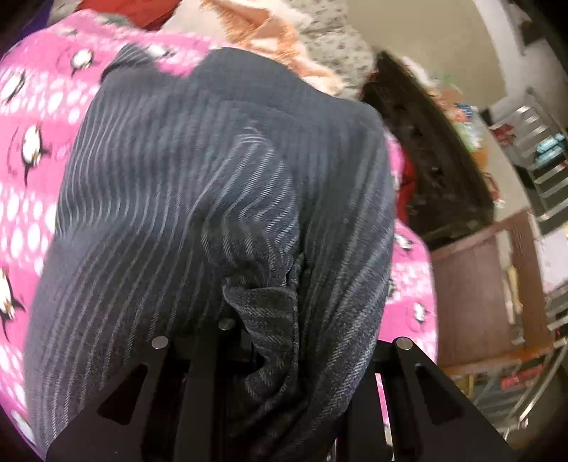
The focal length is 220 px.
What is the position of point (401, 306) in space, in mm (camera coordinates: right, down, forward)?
(203, 124, 311)

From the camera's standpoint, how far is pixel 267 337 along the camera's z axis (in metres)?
0.074

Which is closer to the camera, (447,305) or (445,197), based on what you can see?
(447,305)

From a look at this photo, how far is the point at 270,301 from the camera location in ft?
0.263

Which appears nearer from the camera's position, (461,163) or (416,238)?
(416,238)

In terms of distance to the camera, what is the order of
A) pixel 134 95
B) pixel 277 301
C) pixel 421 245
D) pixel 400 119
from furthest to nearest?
pixel 400 119 → pixel 421 245 → pixel 134 95 → pixel 277 301

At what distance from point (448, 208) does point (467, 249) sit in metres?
0.201

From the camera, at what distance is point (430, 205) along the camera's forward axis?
63.1 cm

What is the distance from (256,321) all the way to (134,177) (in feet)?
0.404

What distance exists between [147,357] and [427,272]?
18.69 inches

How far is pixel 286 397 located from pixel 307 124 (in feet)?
0.579

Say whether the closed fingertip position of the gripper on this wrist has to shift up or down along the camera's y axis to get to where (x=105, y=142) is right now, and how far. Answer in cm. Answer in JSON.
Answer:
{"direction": "up", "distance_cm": 10.2}

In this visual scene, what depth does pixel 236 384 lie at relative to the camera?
0.215ft

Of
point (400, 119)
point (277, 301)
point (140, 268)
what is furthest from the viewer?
point (400, 119)

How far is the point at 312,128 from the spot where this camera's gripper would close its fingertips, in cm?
12.3

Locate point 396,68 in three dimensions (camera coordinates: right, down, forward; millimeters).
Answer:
(569, -805, 734)

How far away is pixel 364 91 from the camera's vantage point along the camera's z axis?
909 mm

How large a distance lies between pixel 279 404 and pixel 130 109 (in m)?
0.211

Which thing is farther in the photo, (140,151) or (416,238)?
(416,238)

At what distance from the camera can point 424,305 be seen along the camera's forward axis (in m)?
0.334

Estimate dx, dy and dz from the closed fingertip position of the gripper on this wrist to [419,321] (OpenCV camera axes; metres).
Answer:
(0.252, 0.129, 0.184)

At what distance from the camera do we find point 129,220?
11.5cm

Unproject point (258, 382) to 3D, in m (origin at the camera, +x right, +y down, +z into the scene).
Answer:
(-0.008, 0.055, 0.065)

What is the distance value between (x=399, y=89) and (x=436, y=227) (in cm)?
65.9

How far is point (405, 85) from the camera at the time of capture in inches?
27.85

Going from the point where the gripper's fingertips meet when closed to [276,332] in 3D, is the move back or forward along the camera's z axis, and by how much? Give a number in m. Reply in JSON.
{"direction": "back", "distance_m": 0.055}

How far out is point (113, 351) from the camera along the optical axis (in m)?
0.075
